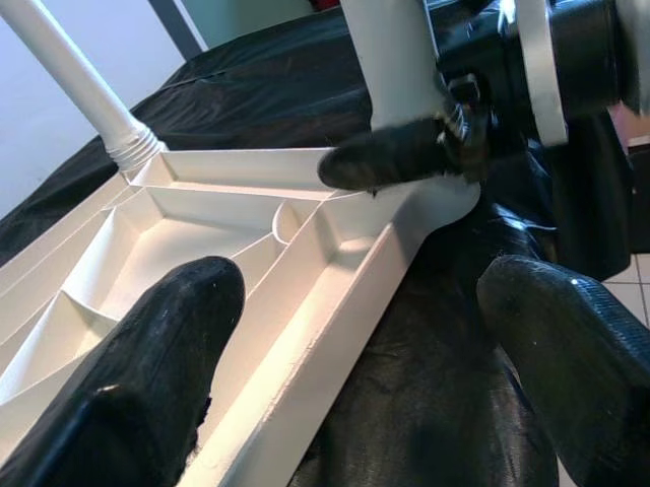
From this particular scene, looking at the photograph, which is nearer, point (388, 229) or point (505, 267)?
point (505, 267)

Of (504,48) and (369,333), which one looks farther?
(369,333)

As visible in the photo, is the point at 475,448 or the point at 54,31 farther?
the point at 54,31

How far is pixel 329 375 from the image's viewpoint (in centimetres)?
17.7

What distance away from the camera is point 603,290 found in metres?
0.071

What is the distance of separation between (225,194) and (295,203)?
0.070 meters

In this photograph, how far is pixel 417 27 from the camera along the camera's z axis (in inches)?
7.27

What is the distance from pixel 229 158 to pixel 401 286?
0.647ft

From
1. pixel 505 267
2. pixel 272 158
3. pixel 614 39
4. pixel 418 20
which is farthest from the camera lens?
pixel 272 158

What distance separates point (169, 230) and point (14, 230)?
0.304m

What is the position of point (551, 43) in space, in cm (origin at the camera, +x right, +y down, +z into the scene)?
(7.7, -6.9, 14.0)

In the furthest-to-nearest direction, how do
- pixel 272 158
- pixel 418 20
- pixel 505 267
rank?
pixel 272 158 > pixel 418 20 > pixel 505 267

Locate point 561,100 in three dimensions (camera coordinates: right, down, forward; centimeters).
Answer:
(8.4, -5.2, 14.8)

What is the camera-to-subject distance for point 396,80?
7.73 inches

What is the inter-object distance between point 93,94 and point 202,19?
2.235 feet

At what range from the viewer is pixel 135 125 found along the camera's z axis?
15.00 inches

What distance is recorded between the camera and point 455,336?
0.181m

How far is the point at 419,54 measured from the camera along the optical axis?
0.623 feet

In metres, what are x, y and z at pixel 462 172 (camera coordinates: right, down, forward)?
(0.056, -0.029, 0.172)

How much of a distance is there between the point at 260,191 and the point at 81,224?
191 millimetres

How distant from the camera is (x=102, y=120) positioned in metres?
0.355

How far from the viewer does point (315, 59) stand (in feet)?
1.682

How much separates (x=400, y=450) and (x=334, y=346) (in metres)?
0.049
